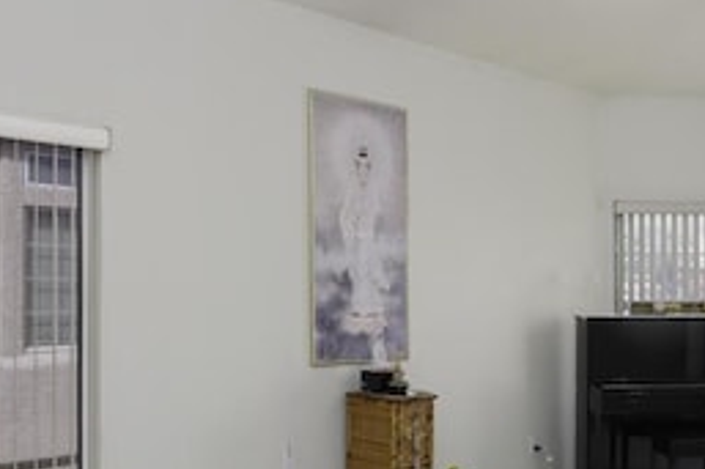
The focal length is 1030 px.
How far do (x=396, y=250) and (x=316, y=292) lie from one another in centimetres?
63

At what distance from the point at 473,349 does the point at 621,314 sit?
1.37 metres

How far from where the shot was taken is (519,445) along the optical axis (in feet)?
21.1

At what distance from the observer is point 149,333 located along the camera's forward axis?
15.0 ft

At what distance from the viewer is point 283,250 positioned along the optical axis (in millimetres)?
5102

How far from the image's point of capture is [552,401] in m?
6.72

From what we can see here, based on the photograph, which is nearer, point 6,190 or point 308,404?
point 6,190

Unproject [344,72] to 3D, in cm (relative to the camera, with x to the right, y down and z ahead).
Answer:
(-2, -83, 543)

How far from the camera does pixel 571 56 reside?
627 centimetres

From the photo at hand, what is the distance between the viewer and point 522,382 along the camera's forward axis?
6.47 meters

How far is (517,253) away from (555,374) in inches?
35.8

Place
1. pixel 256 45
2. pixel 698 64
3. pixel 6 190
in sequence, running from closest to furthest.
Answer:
pixel 6 190 → pixel 256 45 → pixel 698 64

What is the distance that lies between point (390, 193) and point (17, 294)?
82.6 inches

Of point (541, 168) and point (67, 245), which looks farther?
point (541, 168)

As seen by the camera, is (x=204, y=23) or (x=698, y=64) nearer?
(x=204, y=23)

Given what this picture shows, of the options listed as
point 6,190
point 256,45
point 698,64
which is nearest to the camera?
point 6,190

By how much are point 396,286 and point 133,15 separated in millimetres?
1973

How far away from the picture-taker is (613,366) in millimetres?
6269

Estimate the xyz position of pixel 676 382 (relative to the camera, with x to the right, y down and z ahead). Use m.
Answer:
(2.03, 0.93, 6.20)

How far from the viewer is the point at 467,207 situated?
6140 millimetres

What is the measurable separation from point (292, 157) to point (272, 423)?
130 cm

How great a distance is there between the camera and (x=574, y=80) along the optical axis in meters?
6.82

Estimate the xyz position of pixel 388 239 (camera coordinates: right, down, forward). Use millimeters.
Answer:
(206, 34, 5611)
